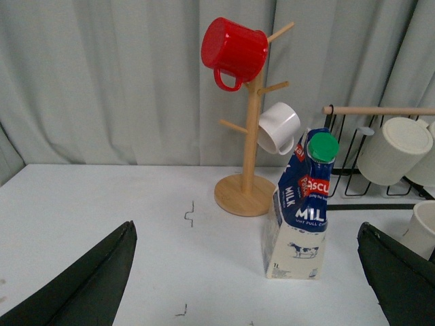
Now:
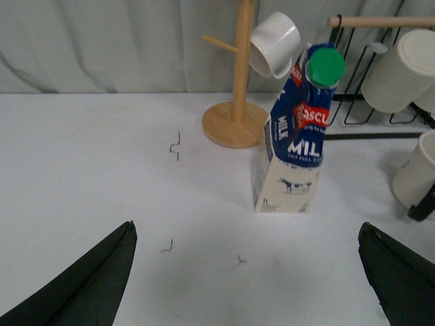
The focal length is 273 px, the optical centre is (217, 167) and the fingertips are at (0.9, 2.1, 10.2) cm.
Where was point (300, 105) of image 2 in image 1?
[304, 177]
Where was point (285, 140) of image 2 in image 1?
[292, 207]
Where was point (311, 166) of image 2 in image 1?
[317, 231]
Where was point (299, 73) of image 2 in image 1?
[301, 150]
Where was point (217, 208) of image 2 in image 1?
[230, 273]
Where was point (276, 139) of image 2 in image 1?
[284, 206]
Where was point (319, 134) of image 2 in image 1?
[322, 202]
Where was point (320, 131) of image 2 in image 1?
[323, 199]
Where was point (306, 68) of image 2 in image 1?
[308, 147]
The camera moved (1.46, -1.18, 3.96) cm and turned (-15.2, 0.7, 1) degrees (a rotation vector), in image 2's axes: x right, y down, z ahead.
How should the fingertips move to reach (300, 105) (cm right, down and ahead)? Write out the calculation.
In image 1: (304, 177)
Lens distortion: small
Without the rotation = (304, 177) rotated by (15.2, -0.7, -1) degrees = (302, 102)
Parallax in y = 102 - 105 = -3 px, too small to triangulate
Depth by eye ~ 26.0 cm
Right of the camera = (x - centre x) * depth / focal length = (300 - 217) * 26.0 / 273 = 7.9 cm
Down from the camera = (y - centre y) * depth / focal length = (105 - 167) * 26.0 / 273 = -5.9 cm
Offset = (right, down, depth) - fingertips = (7.9, -5.9, 26.0) - (0.9, 2.1, 10.2) = (7.0, -8.0, 15.8) cm
Between the fingers? no
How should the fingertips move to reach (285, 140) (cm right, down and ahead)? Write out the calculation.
In image 1: (292, 207)
Lens distortion: small
Without the rotation = (292, 207) rotated by (15.2, -0.7, -1) degrees = (288, 133)
Parallax in y = 133 - 140 = -7 px, too small to triangulate
Depth by eye ~ 27.3 cm
Right of the camera = (x - centre x) * depth / focal length = (285 - 217) * 27.3 / 273 = 6.8 cm
Down from the camera = (y - centre y) * depth / focal length = (140 - 167) * 27.3 / 273 = -2.7 cm
Offset = (right, down, depth) - fingertips = (6.8, -2.7, 27.3) - (0.9, 2.1, 10.2) = (5.9, -4.8, 17.1) cm
Between the fingers? no
